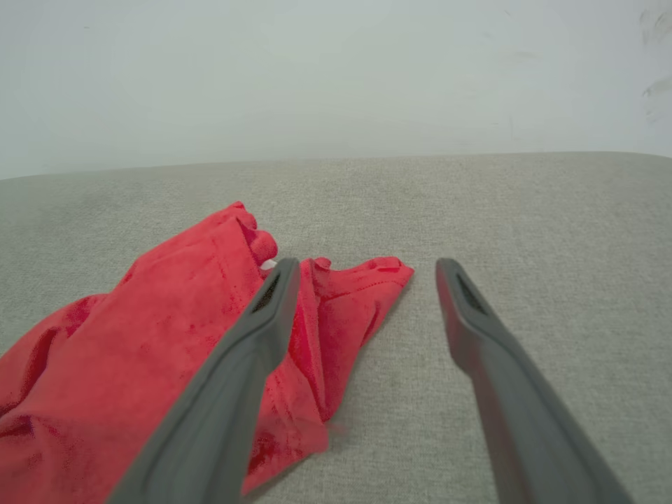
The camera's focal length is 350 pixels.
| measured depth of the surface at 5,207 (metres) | 0.438 |
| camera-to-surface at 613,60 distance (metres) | 0.428 |
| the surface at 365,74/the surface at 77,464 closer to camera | surface at 77,464 |
